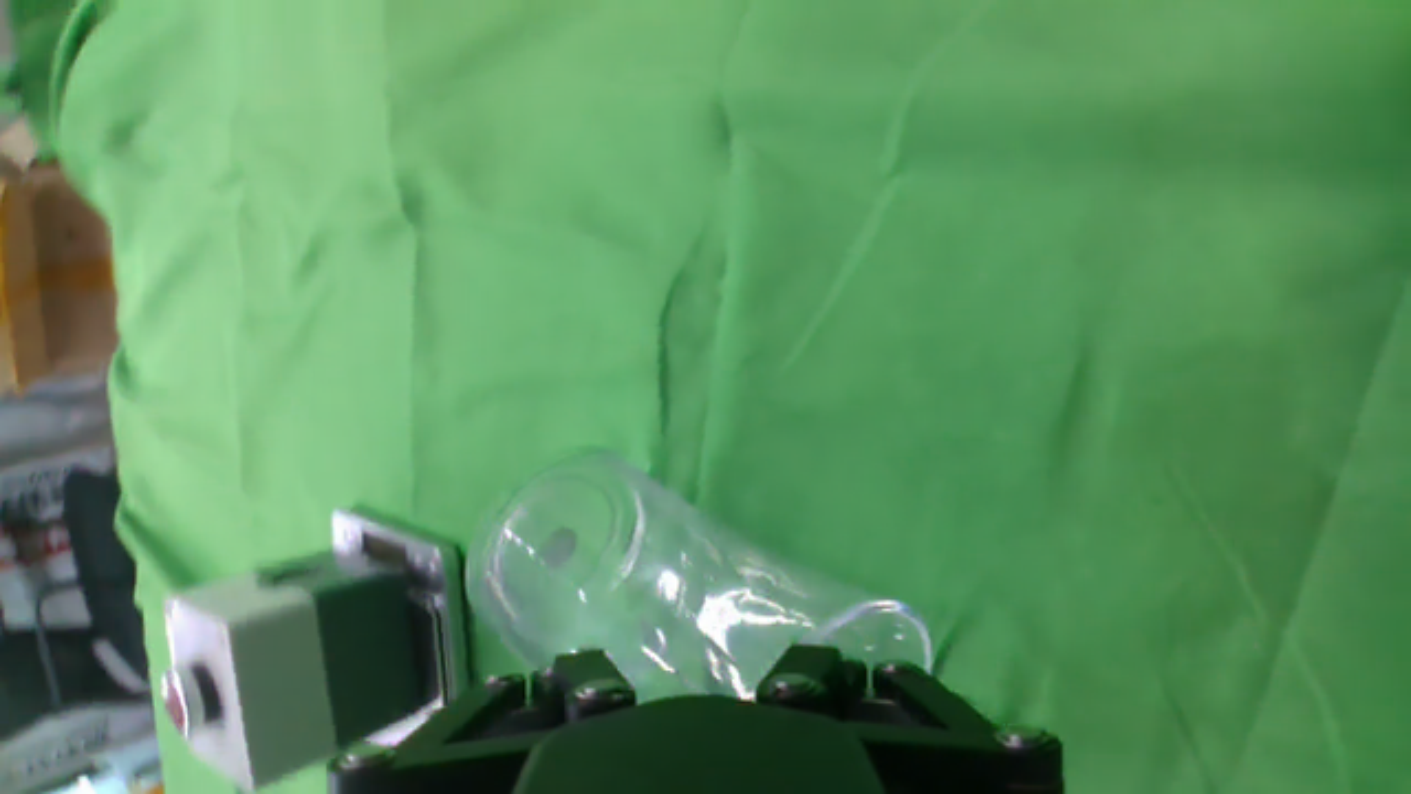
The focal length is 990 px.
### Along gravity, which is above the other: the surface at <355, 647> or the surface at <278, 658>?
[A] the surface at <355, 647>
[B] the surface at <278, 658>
B

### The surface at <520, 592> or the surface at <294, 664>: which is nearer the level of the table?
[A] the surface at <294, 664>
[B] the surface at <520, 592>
B

